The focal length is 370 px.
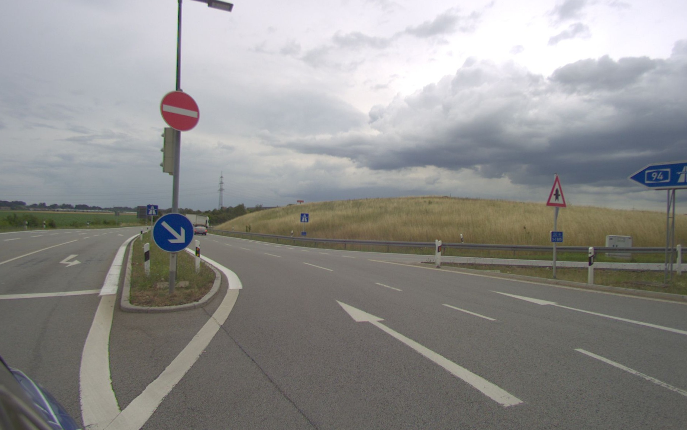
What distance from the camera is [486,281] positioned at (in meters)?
11.0

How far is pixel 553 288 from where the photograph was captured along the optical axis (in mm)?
9459

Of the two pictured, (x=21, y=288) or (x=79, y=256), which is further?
(x=79, y=256)

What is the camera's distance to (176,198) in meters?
9.32

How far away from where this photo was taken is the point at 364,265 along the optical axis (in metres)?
15.5

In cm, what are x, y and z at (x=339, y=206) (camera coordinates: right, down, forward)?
(-69, -140, 6527)

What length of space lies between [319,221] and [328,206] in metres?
17.2

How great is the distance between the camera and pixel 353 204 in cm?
6644

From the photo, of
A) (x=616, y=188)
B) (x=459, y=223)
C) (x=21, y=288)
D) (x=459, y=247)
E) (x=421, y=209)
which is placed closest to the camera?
(x=21, y=288)

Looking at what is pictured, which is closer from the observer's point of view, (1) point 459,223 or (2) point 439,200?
(1) point 459,223

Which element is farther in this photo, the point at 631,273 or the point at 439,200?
the point at 439,200

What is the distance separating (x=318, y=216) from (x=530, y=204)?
28.0 meters

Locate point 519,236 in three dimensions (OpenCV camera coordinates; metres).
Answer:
(12.68, 1.48, 26.91)

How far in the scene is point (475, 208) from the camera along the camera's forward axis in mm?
45765

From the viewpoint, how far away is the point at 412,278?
11.4 meters

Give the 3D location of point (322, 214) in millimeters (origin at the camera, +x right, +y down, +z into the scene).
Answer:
(-3189, -46, 57312)

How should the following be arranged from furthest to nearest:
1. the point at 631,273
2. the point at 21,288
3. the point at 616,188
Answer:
the point at 631,273, the point at 616,188, the point at 21,288

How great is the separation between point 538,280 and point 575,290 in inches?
66.3

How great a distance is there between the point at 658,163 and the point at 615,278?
147 inches

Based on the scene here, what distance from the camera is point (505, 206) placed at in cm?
4400

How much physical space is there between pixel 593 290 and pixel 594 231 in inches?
807

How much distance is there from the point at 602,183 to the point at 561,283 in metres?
4.20

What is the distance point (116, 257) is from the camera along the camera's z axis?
16019 mm
